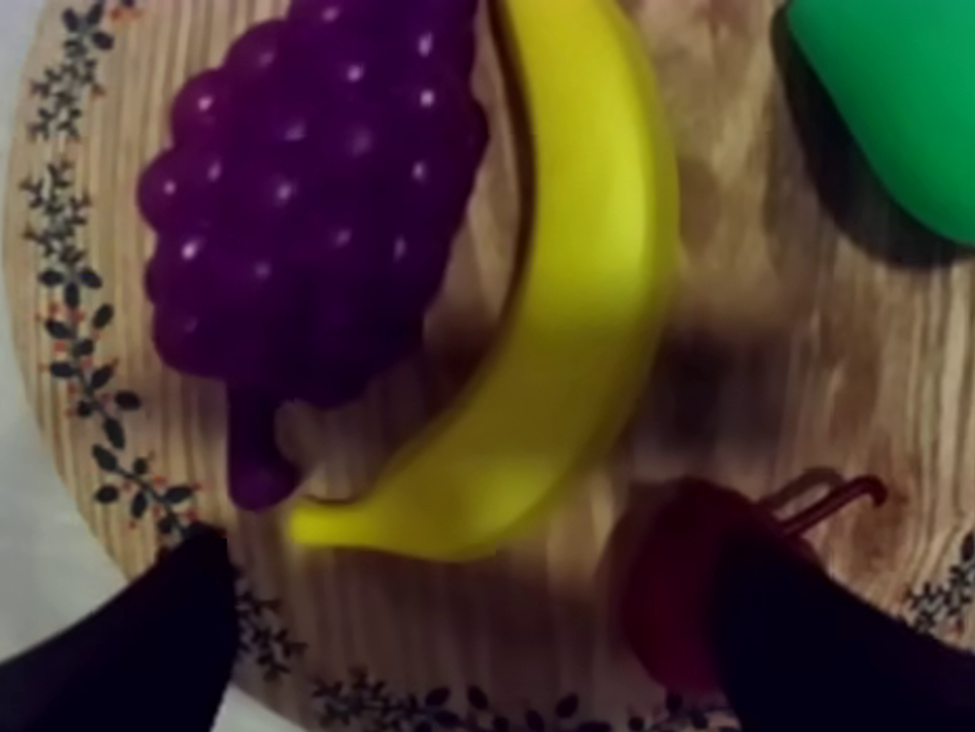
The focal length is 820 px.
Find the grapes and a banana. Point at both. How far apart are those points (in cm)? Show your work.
Grapes: pixel (314, 198), depth ≈ 15.4 cm
Banana: pixel (578, 316), depth ≈ 17.1 cm
Gap across the image ≈ 5.8 cm
Depth gap = 17.1 - 15.4 = 1.7 cm
Distance = sqrt(gap across the image^2 + depth gap^2) = sqrt(5.8^2 + 1.7^2) = 6.0 cm
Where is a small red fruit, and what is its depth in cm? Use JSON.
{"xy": [669, 581], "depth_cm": 17.4}
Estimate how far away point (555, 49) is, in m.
0.167
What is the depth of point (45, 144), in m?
0.201
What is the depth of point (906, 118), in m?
0.143
